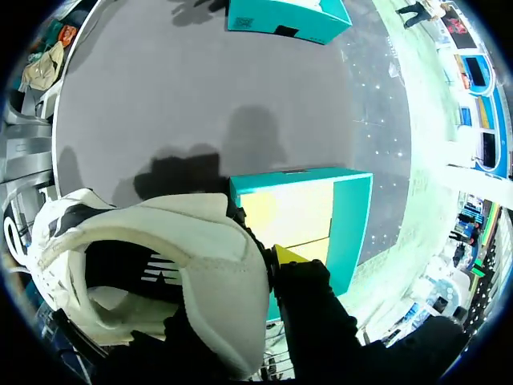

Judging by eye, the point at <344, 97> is 416 mm from the camera.
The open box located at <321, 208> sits 455 mm from the camera.
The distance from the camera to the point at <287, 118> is 391 mm.
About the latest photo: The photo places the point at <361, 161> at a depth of 470 mm.
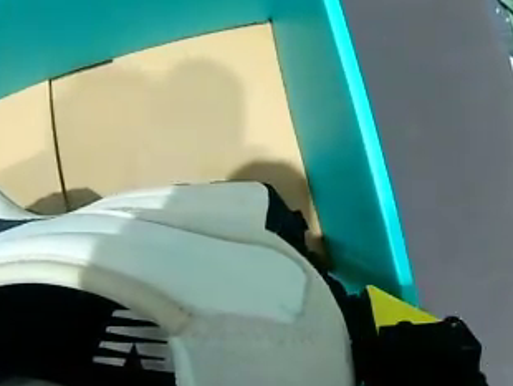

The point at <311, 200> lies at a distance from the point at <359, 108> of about 142 mm.
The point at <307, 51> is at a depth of 206 mm.
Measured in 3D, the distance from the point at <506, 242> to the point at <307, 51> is 301 mm.
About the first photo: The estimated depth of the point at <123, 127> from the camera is 300 mm.
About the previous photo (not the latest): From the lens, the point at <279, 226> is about 437 mm away.
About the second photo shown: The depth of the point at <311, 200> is 291 mm.
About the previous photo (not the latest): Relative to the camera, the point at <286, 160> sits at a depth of 411 mm.
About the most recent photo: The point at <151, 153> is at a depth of 281 mm.
